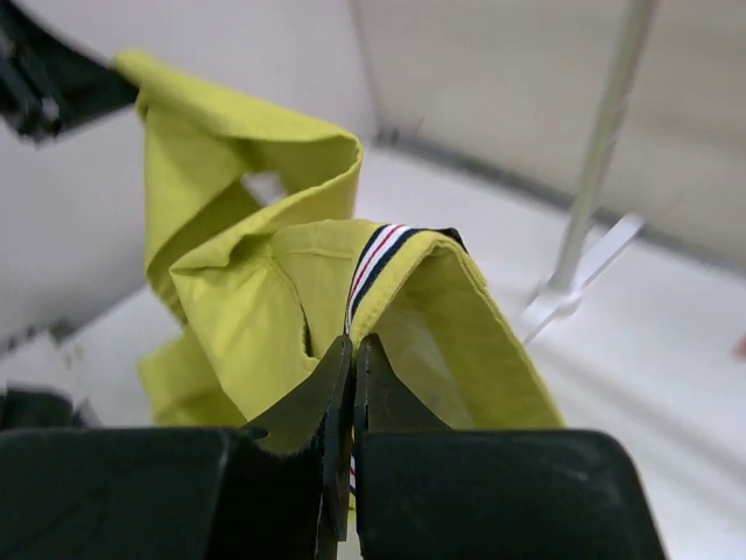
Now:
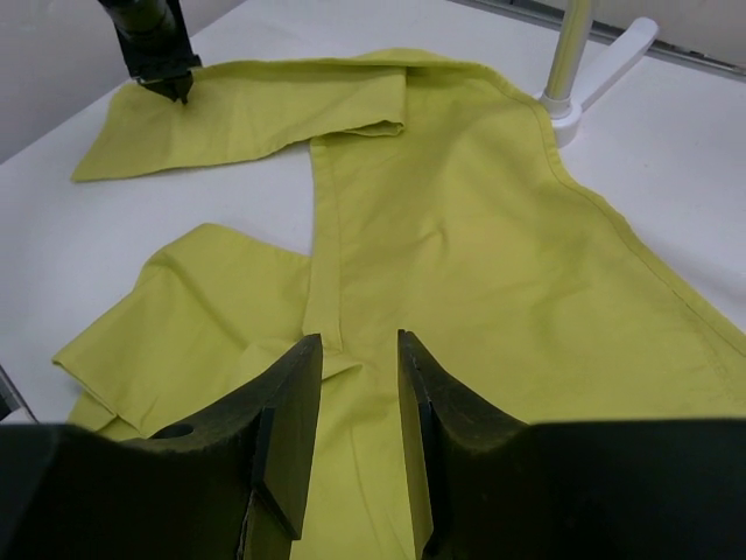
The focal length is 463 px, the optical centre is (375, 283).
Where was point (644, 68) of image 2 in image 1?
[631, 254]
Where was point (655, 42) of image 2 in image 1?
[640, 233]
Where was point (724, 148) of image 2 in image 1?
[693, 326]
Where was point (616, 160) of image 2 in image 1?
[610, 331]
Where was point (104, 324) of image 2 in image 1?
hidden
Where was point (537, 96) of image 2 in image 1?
[548, 278]
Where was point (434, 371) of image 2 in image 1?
on the gripper
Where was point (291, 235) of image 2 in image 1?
hidden
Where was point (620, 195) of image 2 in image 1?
[613, 361]
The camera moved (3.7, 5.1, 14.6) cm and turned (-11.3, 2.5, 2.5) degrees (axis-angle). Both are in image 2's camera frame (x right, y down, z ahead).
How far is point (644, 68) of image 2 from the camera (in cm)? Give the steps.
Same point in image 1: (631, 254)
Lens distortion: small
With the camera's turn undone = (631, 254) rotated by (11.3, -2.5, -2.5) degrees = (610, 151)
Disparity in y = 151 − 68 = 83 px
Pixels from centre = 151 − 283 = -132 px
Depth = (focal length × move down − pixels from centre × move ahead) / disparity = (463 × 5.1 − (-132) × 14.6) / 83 = (2361.3 − (-1927.2)) / 83 = 4288.5 / 83 = 51.7 cm
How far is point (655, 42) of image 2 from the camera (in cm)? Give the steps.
Same point in image 1: (640, 233)
Lens distortion: small
With the camera's turn undone = (640, 233) rotated by (11.3, -2.5, -2.5) degrees = (620, 128)
Disparity in y = 128 − 42 = 86 px
Pixels from centre = 128 − 283 = -155 px
Depth = (focal length × move down − pixels from centre × move ahead) / disparity = (463 × 5.1 − (-155) × 14.6) / 86 = (2361.3 − (-2263)) / 86 = 4624.3 / 86 = 53.8 cm
